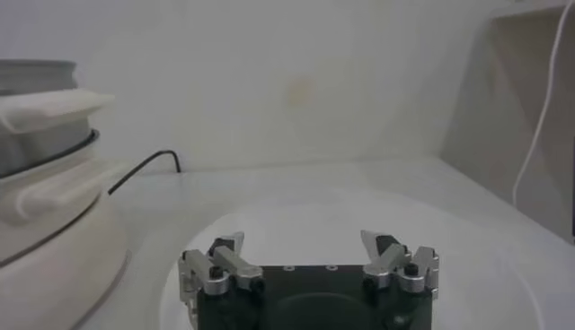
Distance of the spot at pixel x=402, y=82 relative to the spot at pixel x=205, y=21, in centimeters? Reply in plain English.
The vector from the spot at pixel x=205, y=21 to the spot at pixel x=402, y=82 has a length of 37.7 cm.
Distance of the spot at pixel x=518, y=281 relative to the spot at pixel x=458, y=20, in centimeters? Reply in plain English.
The vector from the spot at pixel x=458, y=20 to the spot at pixel x=518, y=281 has a length of 46.5 cm.
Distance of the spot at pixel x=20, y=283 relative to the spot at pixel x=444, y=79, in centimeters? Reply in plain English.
The vector from the spot at pixel x=444, y=79 to the spot at pixel x=20, y=283 has a length of 64.8 cm.
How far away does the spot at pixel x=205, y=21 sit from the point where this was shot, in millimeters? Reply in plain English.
From the lens, the spot at pixel x=205, y=21 is about 523 mm away.
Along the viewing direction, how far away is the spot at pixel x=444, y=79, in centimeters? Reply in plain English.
From the viewpoint of this photo, the spot at pixel x=444, y=79 is 55.5 cm away.
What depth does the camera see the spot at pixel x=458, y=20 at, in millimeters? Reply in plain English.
The range from the camera to the spot at pixel x=458, y=20 is 519 mm.
